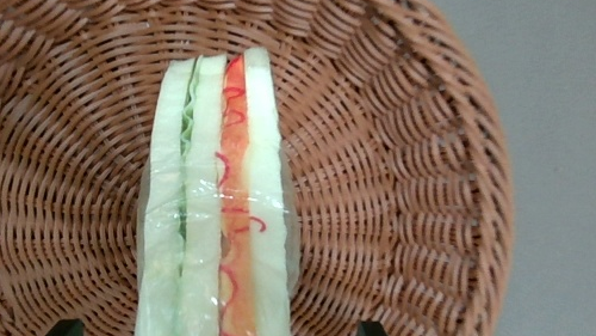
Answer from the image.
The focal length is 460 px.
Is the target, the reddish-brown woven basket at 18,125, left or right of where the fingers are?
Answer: Left.
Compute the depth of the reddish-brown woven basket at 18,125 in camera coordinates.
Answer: 23.4 centimetres.
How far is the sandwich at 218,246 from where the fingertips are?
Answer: 3.3 centimetres.
